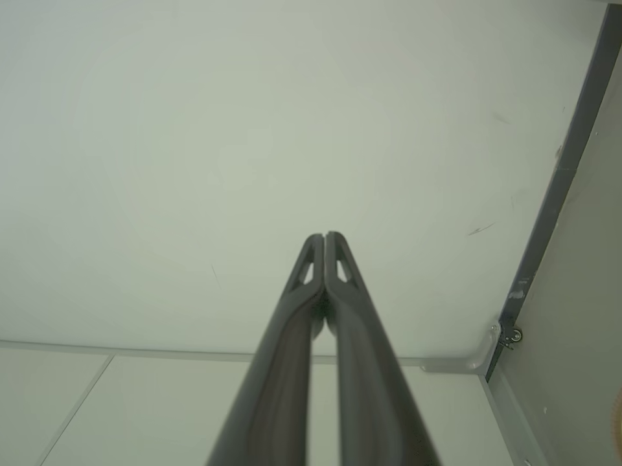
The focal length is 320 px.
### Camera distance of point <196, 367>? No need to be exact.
It's 0.95 meters away.

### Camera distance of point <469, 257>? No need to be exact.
It's 0.82 meters away.

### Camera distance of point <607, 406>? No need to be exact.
It's 0.54 meters away.

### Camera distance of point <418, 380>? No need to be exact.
It's 0.99 meters away.

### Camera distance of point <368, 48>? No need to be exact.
It's 0.61 meters away.

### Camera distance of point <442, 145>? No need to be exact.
It's 0.69 meters away.

